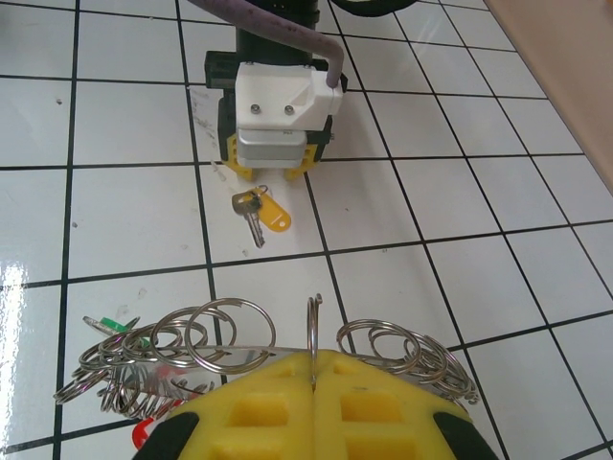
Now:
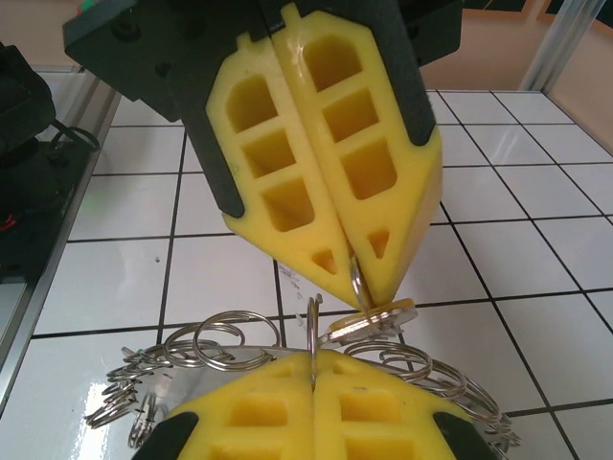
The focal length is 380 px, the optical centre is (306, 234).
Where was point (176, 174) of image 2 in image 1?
[72, 12]
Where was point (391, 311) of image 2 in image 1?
moved
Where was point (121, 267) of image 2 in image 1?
[15, 107]
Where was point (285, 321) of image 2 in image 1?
[201, 167]
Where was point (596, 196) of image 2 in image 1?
[492, 80]
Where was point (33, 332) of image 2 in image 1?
out of view
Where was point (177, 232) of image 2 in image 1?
[80, 75]
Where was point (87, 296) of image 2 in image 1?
out of view
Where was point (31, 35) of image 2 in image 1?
out of view
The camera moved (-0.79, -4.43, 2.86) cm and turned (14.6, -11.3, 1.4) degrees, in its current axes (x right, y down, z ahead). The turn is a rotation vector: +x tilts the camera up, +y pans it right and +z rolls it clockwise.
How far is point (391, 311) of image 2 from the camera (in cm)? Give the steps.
Same point in image 1: it moved, so can't triangulate
Estimated depth ≈ 8.3 cm
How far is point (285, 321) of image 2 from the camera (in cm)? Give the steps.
Same point in image 1: (201, 167)
Lens distortion: small
Corrected for the turn = (201, 167) rotated by (-14.6, 11.3, -1.4) degrees = (279, 267)
Parallax in y = 267 − 321 = -54 px
Pixels from centre = 267 − 234 = 33 px
Depth = (focal length × move down − pixels from centre × move ahead) / parallax = (380 × (-4.43) − 33 × 2.86) / (-54) = (-1683.4 − 94.38) / (-54) = -1777.78 / (-54) = 32.9 cm
